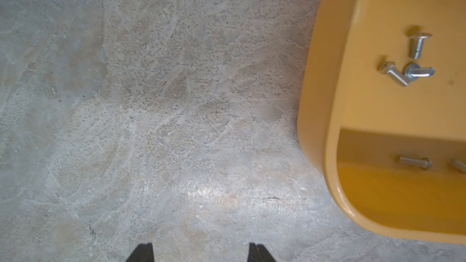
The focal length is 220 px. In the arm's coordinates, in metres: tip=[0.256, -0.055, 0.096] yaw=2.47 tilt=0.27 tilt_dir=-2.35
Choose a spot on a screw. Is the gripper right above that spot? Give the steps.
Screw: pixel (387, 68)
Going straight down, the gripper lands at: (199, 169)
Error right in the picture ≈ 0.134 m
Error up in the picture ≈ 0.073 m
Picture right, in the arm's axes = (cos(yaw), sin(yaw)) = (cos(2.47), sin(2.47)) = (-0.783, 0.622)
Picture up, in the arm's axes = (-sin(yaw), cos(yaw)) = (-0.622, -0.783)
Move = error right × picture right + error up × picture up = 0.134 × (-0.783, 0.622) + 0.073 × (-0.622, -0.783) = (-0.150, 0.026) m
Goal = tip + move = (0.256, -0.055) + (-0.150, 0.026) = (0.106, -0.029) m
Length of the move = √((-0.150)² + 0.026²) = 0.152 m
Lined up (within 0.02 m)? 0.152 ≥ 0.02, so no
